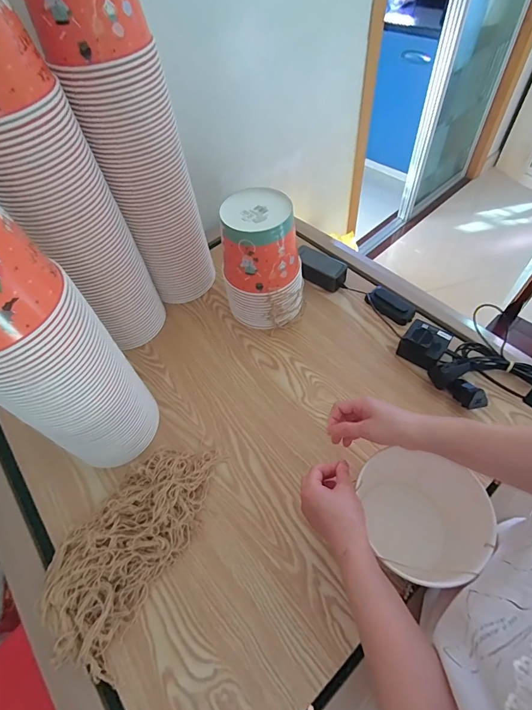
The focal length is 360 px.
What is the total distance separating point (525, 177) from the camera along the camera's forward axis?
2.256 metres

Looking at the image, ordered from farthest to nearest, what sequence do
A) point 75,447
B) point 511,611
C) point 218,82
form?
point 218,82
point 75,447
point 511,611

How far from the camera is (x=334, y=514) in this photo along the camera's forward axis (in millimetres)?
406

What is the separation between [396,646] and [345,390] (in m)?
0.410

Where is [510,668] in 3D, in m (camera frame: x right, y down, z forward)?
(0.163, 0.209, 0.243)

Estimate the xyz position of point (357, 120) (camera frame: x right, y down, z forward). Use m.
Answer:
(0.345, -0.880, 1.358)

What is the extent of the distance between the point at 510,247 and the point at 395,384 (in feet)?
6.088

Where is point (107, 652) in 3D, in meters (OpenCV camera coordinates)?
(-0.212, 0.398, 0.487)

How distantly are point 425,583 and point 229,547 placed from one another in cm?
28.1

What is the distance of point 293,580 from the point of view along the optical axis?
52.8cm

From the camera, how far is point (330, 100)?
129.5 centimetres

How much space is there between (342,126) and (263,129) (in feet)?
0.978

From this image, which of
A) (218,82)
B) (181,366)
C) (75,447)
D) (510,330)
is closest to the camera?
(75,447)

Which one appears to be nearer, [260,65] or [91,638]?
[91,638]

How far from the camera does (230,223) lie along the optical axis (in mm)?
619

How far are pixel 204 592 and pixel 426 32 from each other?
92.91 inches

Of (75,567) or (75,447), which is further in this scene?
(75,447)

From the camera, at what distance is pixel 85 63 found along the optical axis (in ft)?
1.621

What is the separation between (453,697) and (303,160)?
1.623 metres

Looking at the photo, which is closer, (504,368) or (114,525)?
(114,525)

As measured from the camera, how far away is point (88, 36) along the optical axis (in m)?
0.475

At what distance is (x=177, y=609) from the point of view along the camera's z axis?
518 mm

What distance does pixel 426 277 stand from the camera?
1956 mm
